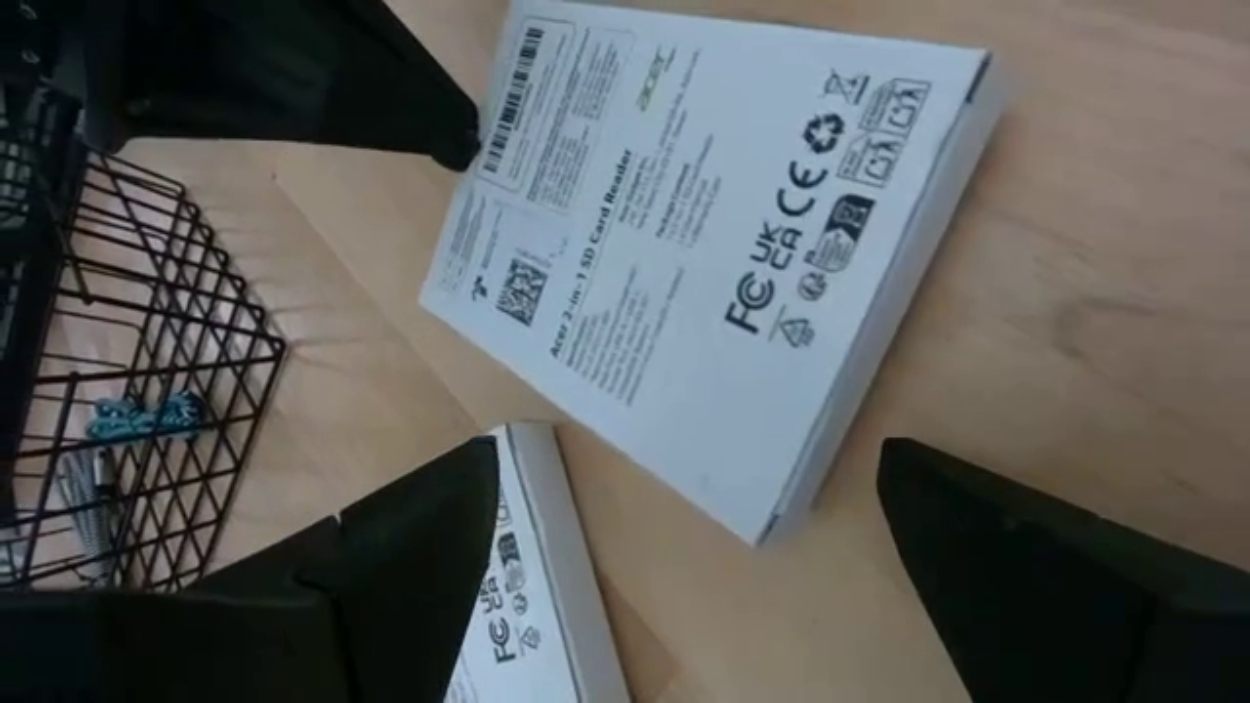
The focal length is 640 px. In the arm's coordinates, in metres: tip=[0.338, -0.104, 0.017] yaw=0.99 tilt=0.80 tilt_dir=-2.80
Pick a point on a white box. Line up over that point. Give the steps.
White box: at (713, 184)
Going straight down, the gripper lands at: (709, 460)
Error right in the picture ~ 0.001 m
Error up in the picture ~ 0.051 m
Picture right, in the arm's axes = (cos(yaw), sin(yaw)) = (cos(0.99), sin(0.99)) = (0.549, 0.836)
Picture up, in the arm's axes = (-sin(yaw), cos(yaw)) = (-0.836, 0.549)
Move = error right * picture right + error up * picture up = 0.001 * (0.549, 0.836) + 0.051 * (-0.836, 0.549) = (-0.042, 0.029) m
Goal = tip + move = (0.338, -0.104) + (-0.042, 0.029) = (0.296, -0.075) m
Length of the move = sqrt((-0.042)**2 + 0.029**2) = 0.051 m
Lined up before the move (within 0.02 m)? 0.051 >= 0.02, so no
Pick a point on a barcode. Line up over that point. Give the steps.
Barcode: at (504, 125)
Going straight down, the gripper lands at: (709, 460)
Error right in the picture ~ -0.057 m
Error up in the picture ~ 0.079 m
Picture right, in the arm's axes = (cos(yaw), sin(yaw)) = (cos(0.99), sin(0.99)) = (0.549, 0.836)
Picture up, in the arm's axes = (-sin(yaw), cos(yaw)) = (-0.836, 0.549)
Move = error right * picture right + error up * picture up = -0.057 * (0.549, 0.836) + 0.079 * (-0.836, 0.549) = (-0.097, -0.004) m
Goal = tip + move = (0.338, -0.104) + (-0.097, -0.004) = (0.241, -0.108) m
Length of the move = sqrt((-0.097)**2 + (-0.004)**2) = 0.097 m
Lined up before the move (within 0.02 m)? 0.097 >= 0.02, so no
